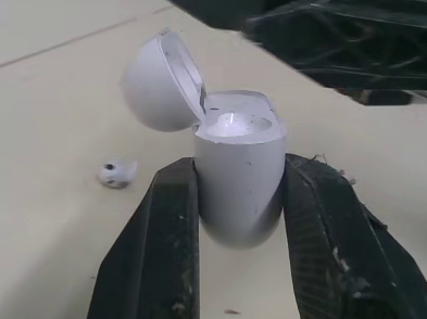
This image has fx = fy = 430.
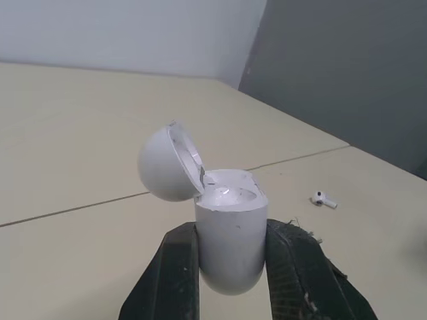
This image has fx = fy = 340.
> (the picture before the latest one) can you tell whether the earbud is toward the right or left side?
left
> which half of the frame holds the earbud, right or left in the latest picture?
right
